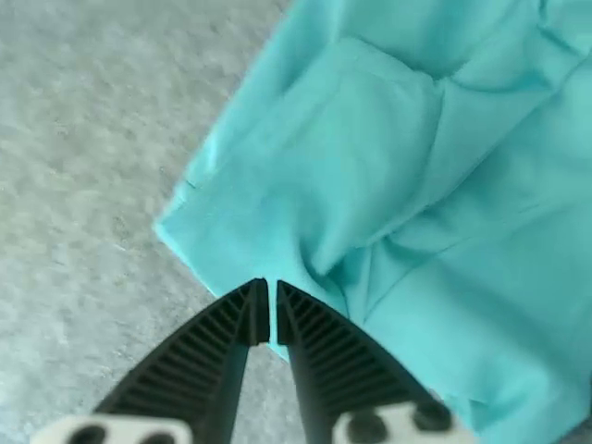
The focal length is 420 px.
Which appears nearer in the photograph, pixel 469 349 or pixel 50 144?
pixel 469 349

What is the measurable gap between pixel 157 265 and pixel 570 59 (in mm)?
213

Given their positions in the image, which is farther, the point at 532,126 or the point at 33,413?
the point at 33,413

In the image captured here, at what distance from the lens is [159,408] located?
80 mm

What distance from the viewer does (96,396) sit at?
0.243 meters

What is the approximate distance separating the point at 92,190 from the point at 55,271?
0.055 meters

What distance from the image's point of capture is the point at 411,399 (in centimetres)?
8.2

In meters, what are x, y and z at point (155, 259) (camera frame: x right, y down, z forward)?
(-0.075, 0.019, 0.225)

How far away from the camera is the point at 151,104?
0.723ft

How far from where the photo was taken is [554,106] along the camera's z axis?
0.170 meters

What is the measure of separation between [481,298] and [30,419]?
10.63 inches

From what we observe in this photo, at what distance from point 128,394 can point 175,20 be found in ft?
0.628

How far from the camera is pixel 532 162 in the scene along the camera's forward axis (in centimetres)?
17.2

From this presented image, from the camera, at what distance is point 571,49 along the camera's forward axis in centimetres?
16.9

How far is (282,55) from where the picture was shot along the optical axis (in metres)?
0.187

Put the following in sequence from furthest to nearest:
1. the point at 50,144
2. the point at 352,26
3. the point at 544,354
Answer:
the point at 50,144 → the point at 352,26 → the point at 544,354

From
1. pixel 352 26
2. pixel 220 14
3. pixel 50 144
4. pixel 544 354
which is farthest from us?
pixel 50 144

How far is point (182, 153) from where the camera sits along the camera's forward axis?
218mm

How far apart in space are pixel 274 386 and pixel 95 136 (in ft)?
0.540

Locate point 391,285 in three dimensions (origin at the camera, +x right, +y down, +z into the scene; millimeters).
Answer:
(41, 26, 174)

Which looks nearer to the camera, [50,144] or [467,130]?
[467,130]

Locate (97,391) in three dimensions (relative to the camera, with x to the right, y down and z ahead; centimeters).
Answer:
(-11.4, 9.8, 24.3)

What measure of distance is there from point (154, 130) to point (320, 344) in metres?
0.164
